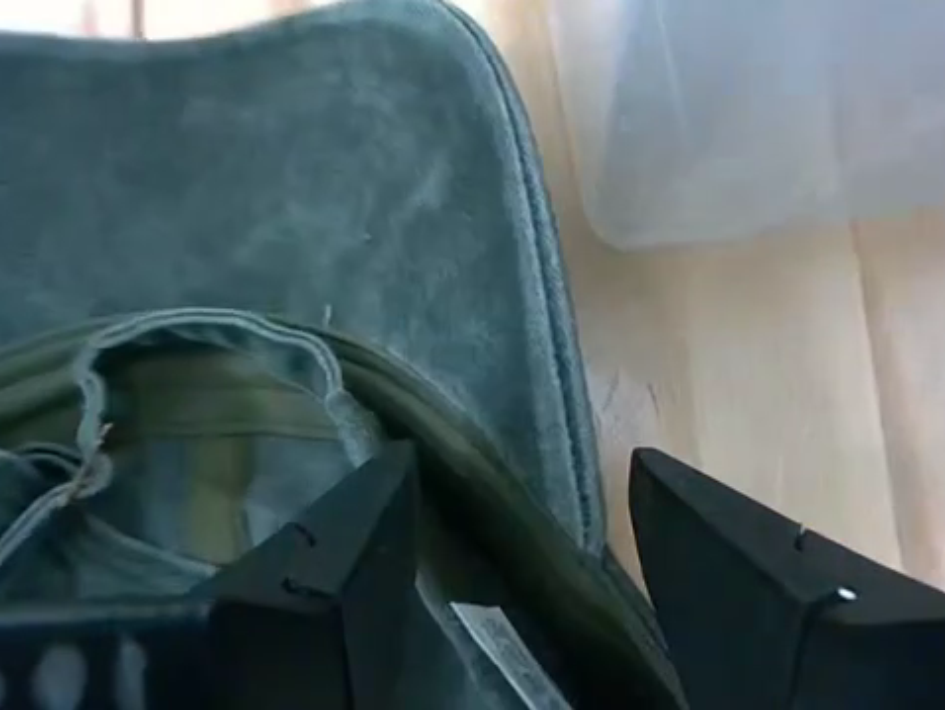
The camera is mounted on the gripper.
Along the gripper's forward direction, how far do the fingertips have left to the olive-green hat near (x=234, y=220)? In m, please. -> ~0.053 m
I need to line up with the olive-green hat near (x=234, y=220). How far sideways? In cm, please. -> left 6.6 cm
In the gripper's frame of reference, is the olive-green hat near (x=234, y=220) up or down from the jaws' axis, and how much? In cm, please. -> up 3.6 cm
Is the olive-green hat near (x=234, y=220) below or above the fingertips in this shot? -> above
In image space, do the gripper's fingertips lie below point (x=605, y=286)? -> yes
